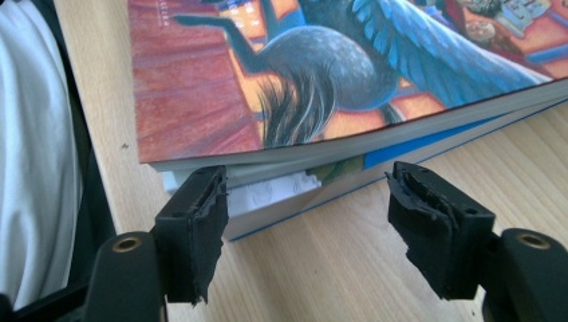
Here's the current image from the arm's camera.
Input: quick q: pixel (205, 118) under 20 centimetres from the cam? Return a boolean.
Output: True
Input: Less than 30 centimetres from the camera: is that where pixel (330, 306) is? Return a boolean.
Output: True
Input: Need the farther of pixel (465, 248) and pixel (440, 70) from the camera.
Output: pixel (440, 70)
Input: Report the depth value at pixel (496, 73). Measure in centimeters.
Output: 11.6
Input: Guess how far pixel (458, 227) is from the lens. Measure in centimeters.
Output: 6.8
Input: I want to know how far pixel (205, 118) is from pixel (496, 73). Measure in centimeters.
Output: 11.6
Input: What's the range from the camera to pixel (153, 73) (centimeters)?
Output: 10.9
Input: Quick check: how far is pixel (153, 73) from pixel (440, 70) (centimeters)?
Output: 11.3
